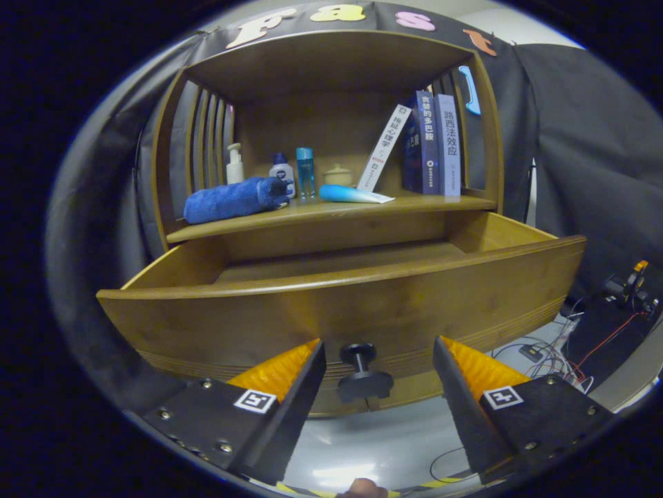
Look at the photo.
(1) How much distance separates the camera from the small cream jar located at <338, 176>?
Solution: 49.9 centimeters.
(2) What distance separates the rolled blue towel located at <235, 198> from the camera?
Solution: 32.6 centimeters.
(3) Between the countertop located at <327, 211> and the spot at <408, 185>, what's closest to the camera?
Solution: The countertop located at <327, 211>.
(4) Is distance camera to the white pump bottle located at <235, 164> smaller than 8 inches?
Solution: No.
